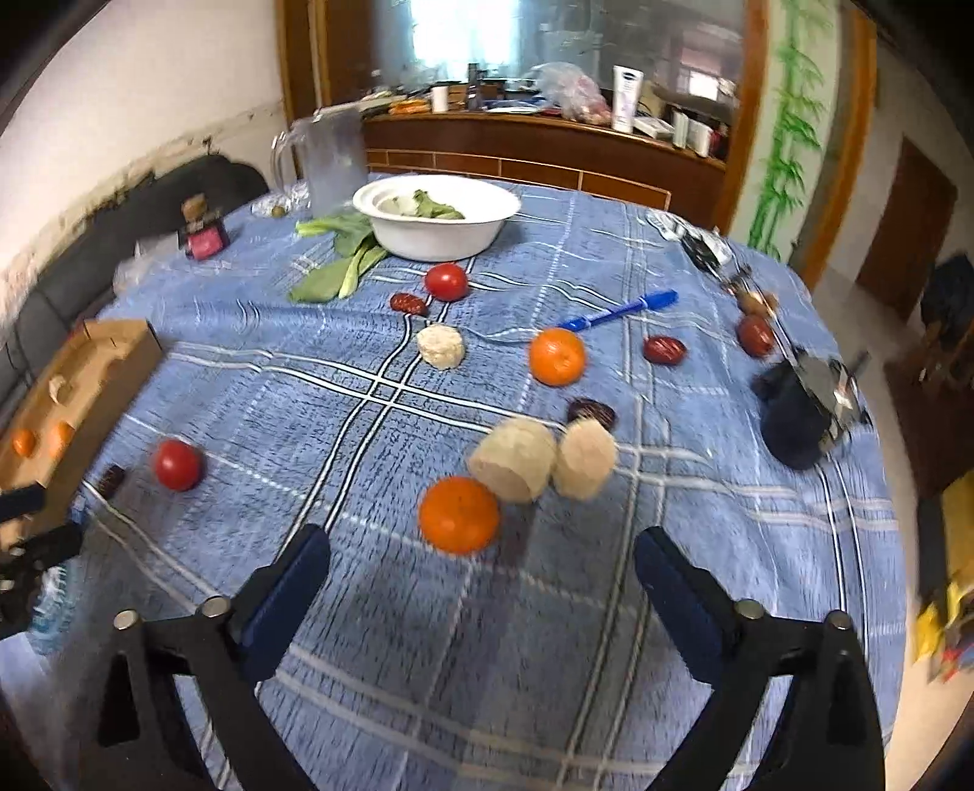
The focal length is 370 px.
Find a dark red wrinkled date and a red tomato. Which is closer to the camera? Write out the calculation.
Dark red wrinkled date: pixel (661, 350), depth ~ 22.5 cm
Red tomato: pixel (444, 281), depth ~ 25.9 cm
Depths: 22.5 < 25.9
Closer to the camera: dark red wrinkled date
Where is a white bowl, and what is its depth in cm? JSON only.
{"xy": [485, 204], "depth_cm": 32.6}
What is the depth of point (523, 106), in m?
0.71
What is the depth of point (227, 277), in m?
0.32
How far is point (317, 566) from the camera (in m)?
0.09
